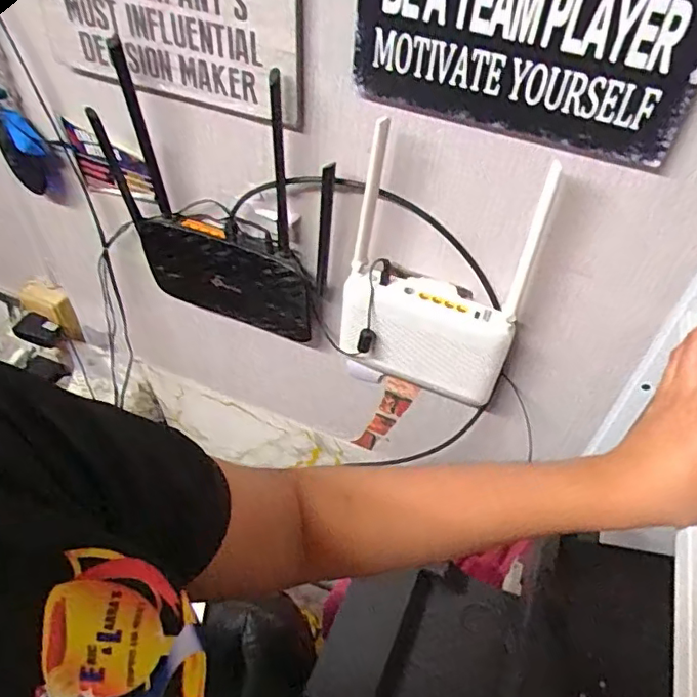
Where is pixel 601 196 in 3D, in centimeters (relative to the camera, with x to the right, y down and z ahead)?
(21.3, -12.9, 49.6)

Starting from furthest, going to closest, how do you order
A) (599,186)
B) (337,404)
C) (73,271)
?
1. (73,271)
2. (337,404)
3. (599,186)

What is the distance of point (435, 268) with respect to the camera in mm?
627

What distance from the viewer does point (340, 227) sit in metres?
0.63

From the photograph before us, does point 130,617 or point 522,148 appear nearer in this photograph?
point 130,617

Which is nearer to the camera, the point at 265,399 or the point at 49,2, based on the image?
the point at 49,2

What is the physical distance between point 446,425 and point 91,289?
0.64 metres

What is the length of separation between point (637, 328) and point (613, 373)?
0.07 m

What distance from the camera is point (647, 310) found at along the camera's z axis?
0.56 meters

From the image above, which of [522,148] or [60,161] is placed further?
[60,161]

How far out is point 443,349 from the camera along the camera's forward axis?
62.9cm

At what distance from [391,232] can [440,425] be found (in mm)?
291

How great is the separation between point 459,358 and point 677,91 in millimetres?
308

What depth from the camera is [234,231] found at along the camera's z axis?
70.5 centimetres

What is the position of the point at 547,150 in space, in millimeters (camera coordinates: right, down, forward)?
(166, -165, 489)

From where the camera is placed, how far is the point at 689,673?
30.6cm

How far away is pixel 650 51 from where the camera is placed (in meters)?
0.41

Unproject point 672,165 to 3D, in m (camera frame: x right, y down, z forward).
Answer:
(0.252, -0.142, 0.456)

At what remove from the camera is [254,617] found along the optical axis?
0.75 meters

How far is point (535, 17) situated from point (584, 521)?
1.164 feet

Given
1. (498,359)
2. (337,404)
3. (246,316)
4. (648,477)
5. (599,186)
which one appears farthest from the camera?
(337,404)

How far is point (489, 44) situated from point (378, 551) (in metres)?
0.39

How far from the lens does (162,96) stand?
0.65 m
